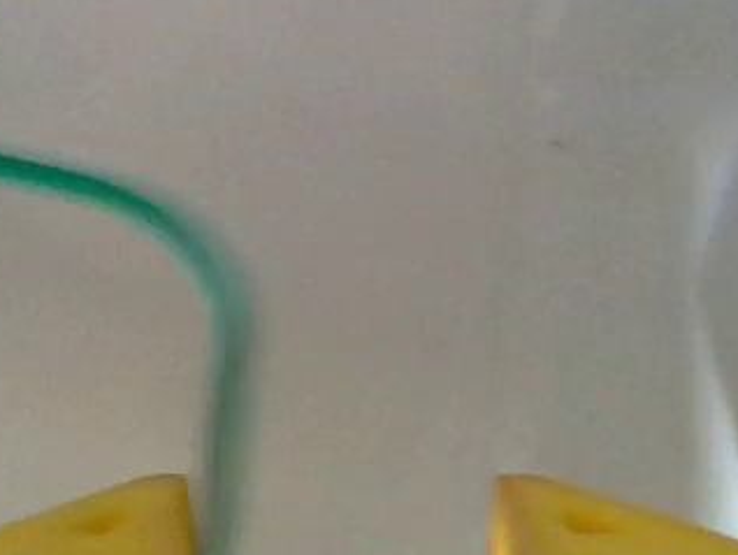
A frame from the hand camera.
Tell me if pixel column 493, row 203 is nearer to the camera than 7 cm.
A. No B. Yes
A.
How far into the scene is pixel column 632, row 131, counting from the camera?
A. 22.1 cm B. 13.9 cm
B.
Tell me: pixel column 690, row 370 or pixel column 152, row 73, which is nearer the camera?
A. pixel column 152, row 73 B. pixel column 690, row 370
A.
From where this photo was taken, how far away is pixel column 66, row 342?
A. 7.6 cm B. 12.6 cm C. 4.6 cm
B.
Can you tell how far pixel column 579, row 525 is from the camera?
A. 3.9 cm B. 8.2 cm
B.
